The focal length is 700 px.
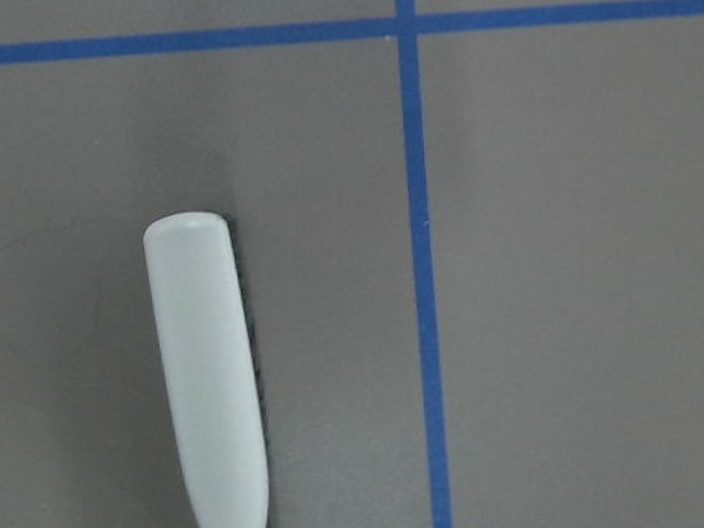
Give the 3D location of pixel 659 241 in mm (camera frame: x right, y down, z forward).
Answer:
(160, -12, 372)

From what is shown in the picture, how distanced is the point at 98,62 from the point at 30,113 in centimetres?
4.4

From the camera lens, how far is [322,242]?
360 millimetres

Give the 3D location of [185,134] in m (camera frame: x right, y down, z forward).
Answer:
(-0.086, -0.067, 0.353)

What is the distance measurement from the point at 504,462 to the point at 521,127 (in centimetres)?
17.5

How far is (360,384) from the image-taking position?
1.191 ft

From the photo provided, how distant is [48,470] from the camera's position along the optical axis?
0.355 m

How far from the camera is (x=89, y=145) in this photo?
1.150 feet

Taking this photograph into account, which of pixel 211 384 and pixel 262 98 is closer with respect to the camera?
pixel 211 384

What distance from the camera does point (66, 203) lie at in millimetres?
351

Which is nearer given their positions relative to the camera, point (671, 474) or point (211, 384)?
point (211, 384)

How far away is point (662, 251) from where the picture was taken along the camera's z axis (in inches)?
14.67

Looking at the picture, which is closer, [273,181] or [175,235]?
[175,235]

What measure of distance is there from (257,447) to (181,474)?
5.0 cm

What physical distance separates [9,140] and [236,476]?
206mm

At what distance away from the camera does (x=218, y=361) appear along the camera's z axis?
1.066 ft

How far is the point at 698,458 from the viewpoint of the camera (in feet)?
1.239

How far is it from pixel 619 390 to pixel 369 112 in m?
0.195

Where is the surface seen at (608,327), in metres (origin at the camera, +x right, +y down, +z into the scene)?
(0.133, 0.033, 0.372)

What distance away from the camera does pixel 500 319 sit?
368mm

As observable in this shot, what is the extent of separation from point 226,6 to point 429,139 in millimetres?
125
